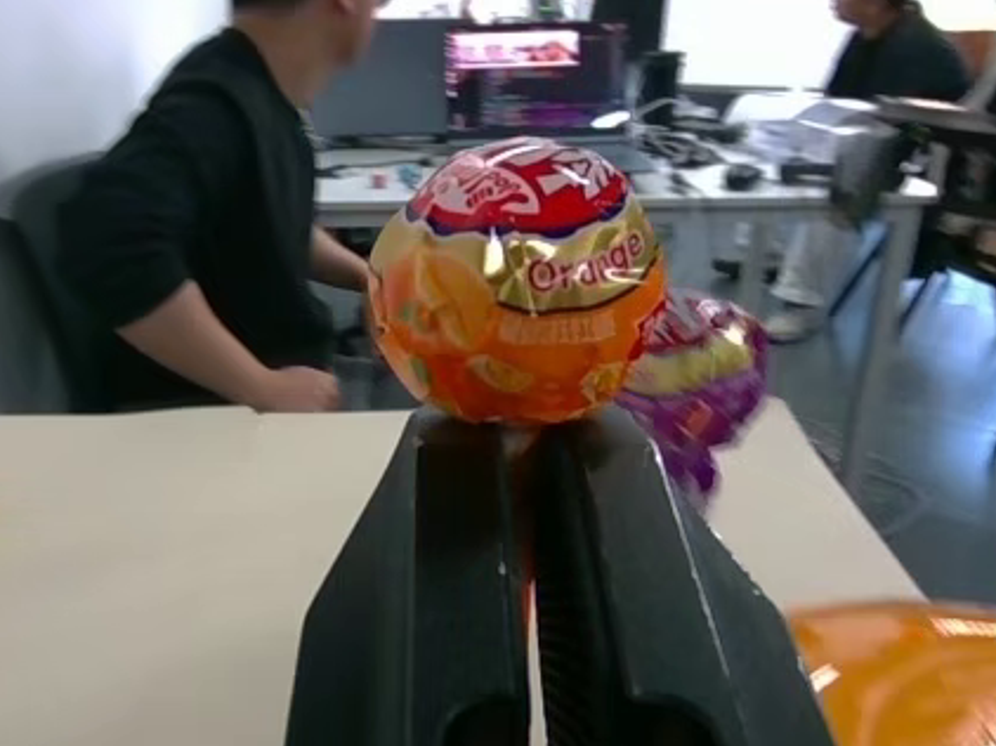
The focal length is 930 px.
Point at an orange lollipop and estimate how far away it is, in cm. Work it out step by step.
Location: (518, 272)
Opposite edges: (374, 280), (662, 280)
Apparent size = 662 − 374 = 288 px
Real size ≈ 2.6 cm
Depth = focal length × real size ÷ apparent size = 930 × 2.6 ÷ 288 = 8.4 cm
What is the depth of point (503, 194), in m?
0.082
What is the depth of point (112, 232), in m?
0.849
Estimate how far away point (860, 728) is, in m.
0.142
